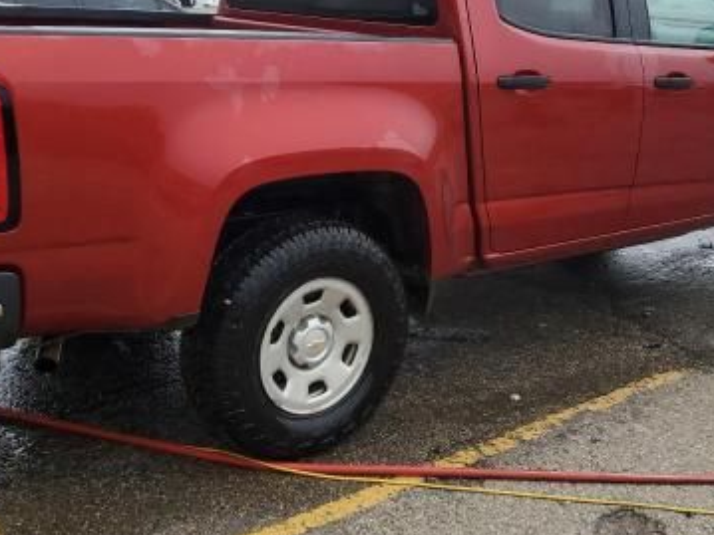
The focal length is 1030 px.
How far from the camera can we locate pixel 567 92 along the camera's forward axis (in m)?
3.79

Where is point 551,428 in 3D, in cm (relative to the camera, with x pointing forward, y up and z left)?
(370, -57, -70)

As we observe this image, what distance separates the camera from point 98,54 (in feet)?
8.65

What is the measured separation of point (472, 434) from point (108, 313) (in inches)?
55.7

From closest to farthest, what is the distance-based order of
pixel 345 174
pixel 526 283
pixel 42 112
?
pixel 42 112 → pixel 345 174 → pixel 526 283

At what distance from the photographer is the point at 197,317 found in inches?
119

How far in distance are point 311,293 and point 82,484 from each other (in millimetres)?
921

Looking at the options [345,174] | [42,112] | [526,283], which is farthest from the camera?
[526,283]

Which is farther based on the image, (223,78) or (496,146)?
(496,146)

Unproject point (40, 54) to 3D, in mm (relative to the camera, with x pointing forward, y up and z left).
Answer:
(2568, 537, 799)

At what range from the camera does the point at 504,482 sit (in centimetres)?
330

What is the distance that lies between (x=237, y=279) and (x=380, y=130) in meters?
0.66

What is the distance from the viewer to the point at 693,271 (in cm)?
577

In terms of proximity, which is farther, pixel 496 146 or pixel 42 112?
pixel 496 146

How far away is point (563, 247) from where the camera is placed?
403cm

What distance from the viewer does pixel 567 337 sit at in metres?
4.66

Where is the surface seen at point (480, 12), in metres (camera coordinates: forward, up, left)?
(3.56, 0.89, -0.43)

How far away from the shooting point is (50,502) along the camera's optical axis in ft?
10.2

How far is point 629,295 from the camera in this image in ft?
17.4

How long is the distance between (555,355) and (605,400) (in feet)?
1.65

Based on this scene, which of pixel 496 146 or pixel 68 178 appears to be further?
pixel 496 146

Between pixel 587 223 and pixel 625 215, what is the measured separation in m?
0.25

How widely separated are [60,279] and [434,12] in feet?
5.37
